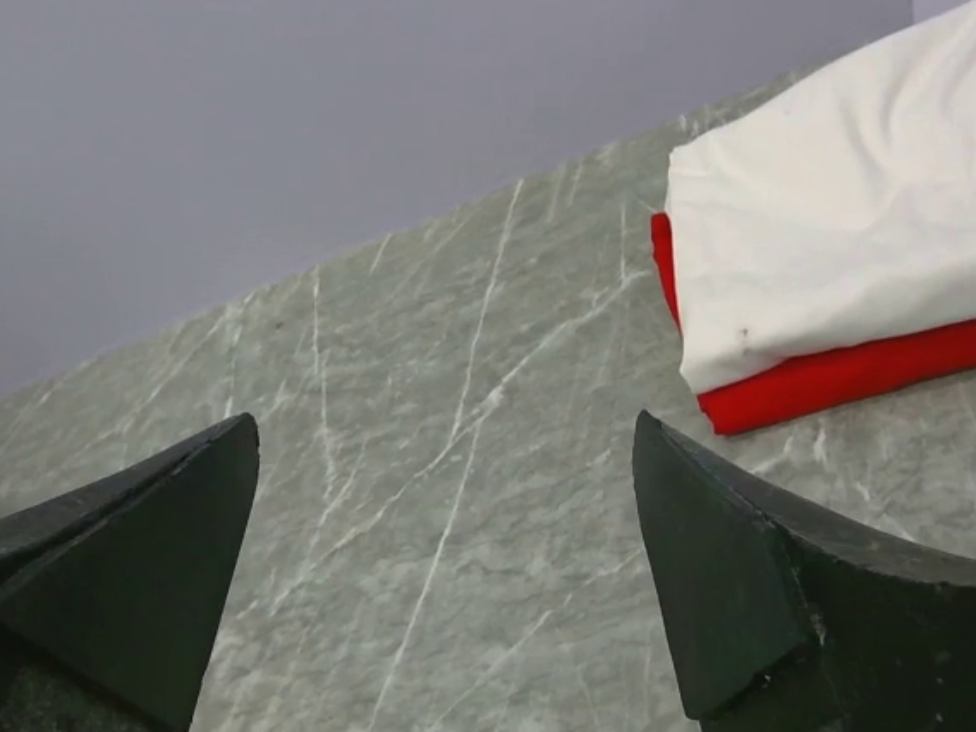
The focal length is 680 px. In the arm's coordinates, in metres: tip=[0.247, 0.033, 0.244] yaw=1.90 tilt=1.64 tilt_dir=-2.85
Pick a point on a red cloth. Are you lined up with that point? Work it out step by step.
Red cloth: pixel (820, 380)
Spot straight below the gripper: (693, 729)
Error right in the picture ≈ 0.109 m
Error up in the picture ≈ 0.155 m
Picture right, in the arm's axes = (cos(yaw), sin(yaw)) = (cos(1.90), sin(1.90)) = (-0.323, 0.946)
Picture up, in the arm's axes = (-sin(yaw), cos(yaw)) = (-0.946, -0.323)
Move = error right × picture right + error up × picture up = 0.109 × (-0.323, 0.946) + 0.155 × (-0.946, -0.323) = (-0.182, 0.053) m
Goal = tip + move = (0.247, 0.033) + (-0.182, 0.053) = (0.065, 0.086) m
Length of the move = √((-0.182)² + 0.053²) = 0.190 m
Lined up (within 0.02 m)? 0.190 ≥ 0.02, so no
